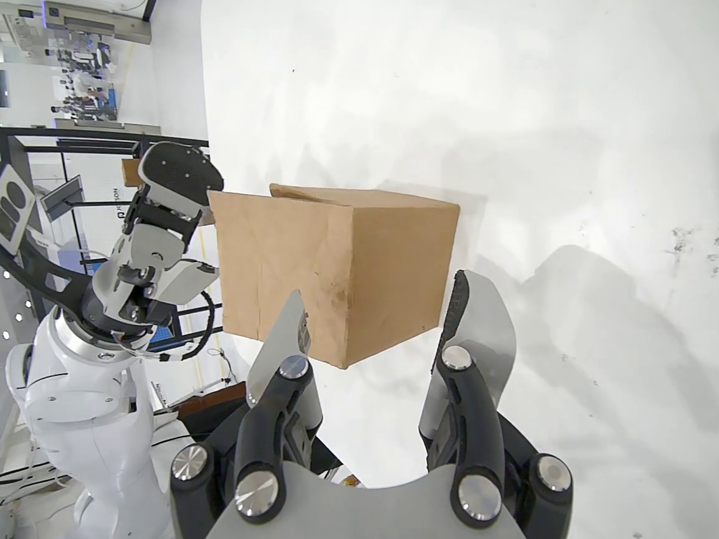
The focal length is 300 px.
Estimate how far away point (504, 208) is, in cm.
15.6
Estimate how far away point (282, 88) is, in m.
0.296
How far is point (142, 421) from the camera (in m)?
0.315
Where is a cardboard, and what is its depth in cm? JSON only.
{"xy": [366, 258], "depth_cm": 13.4}
